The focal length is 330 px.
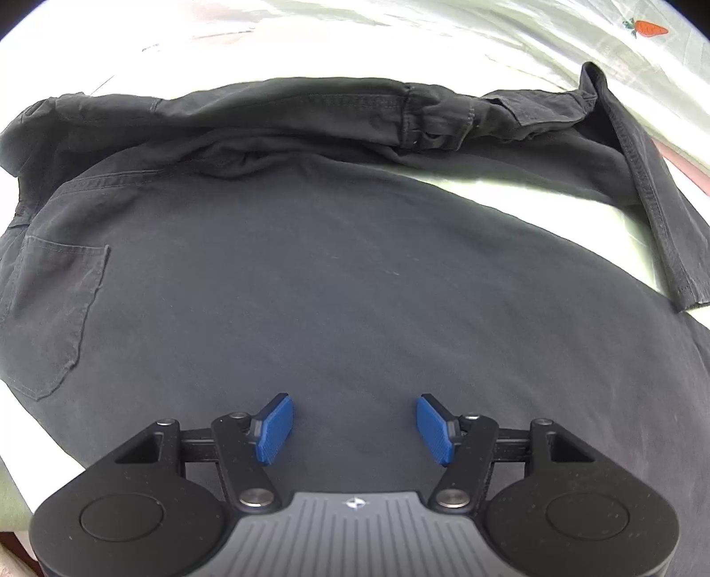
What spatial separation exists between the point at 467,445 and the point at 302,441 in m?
0.08

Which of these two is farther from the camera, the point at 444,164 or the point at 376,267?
the point at 444,164

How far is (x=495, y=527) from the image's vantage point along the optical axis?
0.158 feet

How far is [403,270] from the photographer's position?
0.17 meters

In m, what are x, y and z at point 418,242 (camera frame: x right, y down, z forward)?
(0.036, -0.044, 0.179)

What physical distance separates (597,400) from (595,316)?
2.01 inches

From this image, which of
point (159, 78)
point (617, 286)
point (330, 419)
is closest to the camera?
point (330, 419)

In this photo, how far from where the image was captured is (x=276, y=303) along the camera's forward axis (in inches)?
6.54

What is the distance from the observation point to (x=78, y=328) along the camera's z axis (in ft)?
0.52

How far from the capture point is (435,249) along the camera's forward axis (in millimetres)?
177

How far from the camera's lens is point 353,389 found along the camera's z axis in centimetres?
15.2

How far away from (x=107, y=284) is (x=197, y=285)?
0.07 m

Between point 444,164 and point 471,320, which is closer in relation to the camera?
point 471,320

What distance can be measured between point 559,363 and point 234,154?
237 millimetres

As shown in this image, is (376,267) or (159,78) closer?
(376,267)

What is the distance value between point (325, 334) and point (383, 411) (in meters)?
0.05

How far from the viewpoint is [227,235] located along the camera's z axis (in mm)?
182

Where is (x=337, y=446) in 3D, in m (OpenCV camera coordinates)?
(-0.007, 0.056, 0.142)

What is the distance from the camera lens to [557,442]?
0.08 m

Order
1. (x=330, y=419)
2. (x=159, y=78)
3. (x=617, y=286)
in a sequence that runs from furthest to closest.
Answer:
(x=159, y=78) > (x=617, y=286) > (x=330, y=419)

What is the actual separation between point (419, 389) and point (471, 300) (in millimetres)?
56

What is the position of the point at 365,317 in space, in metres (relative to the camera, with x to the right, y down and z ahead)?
(0.006, -0.002, 0.164)

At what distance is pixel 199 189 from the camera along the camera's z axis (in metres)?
0.19
